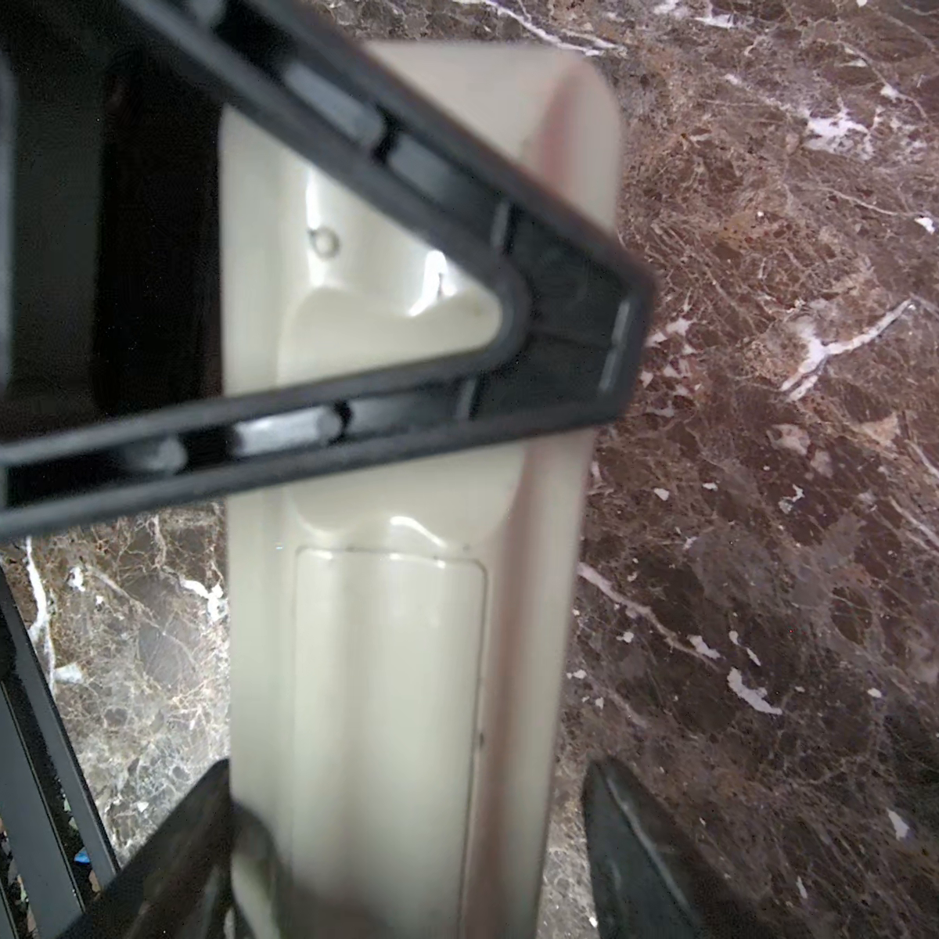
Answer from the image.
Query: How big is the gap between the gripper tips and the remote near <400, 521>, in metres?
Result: 0.056
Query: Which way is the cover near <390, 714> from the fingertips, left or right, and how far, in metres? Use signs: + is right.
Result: -0.002
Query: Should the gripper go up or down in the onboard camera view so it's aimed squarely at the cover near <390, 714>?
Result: up
